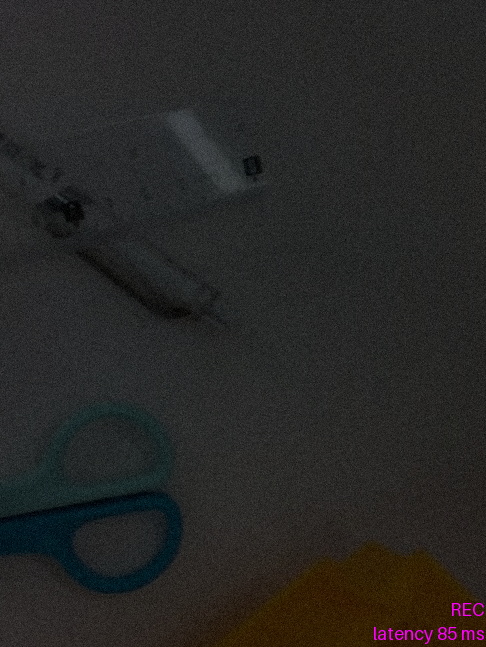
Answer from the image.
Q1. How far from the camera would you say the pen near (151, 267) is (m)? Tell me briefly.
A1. Estimated at 0.219 m.

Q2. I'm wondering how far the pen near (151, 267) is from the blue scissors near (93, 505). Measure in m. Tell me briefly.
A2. Around 0.069 m.

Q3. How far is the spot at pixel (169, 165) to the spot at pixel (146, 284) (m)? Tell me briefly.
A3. It comes to 0.036 m.

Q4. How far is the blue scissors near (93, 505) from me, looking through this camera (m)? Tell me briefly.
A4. About 0.213 m from the camera.

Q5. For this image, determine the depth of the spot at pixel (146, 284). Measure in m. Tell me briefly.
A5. Looks like 0.219 m.

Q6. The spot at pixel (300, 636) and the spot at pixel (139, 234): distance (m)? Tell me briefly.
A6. Straight line: 0.119 m.

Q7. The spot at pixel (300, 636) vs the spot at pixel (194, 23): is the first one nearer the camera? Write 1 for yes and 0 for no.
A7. 1

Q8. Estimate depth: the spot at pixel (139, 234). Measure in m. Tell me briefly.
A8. The spot at pixel (139, 234) sits about 0.222 m away.

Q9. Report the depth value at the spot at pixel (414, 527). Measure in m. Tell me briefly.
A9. Approximately 0.242 m.

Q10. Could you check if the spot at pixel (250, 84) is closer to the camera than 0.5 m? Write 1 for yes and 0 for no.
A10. 1

